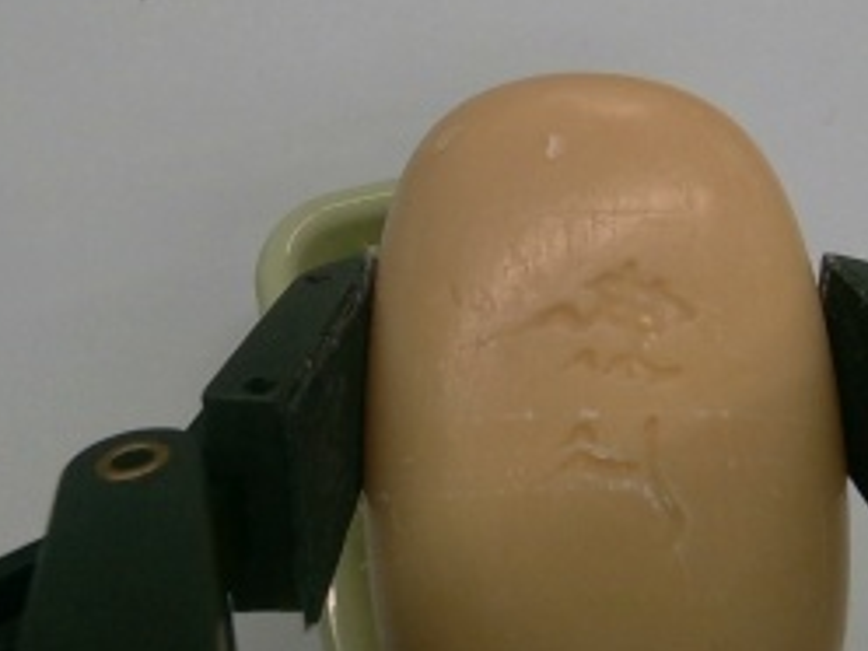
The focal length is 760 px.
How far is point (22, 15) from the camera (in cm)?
22.9
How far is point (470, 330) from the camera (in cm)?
8.1
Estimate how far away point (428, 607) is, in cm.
7.6
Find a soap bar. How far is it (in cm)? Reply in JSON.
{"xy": [607, 516], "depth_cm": 7.4}
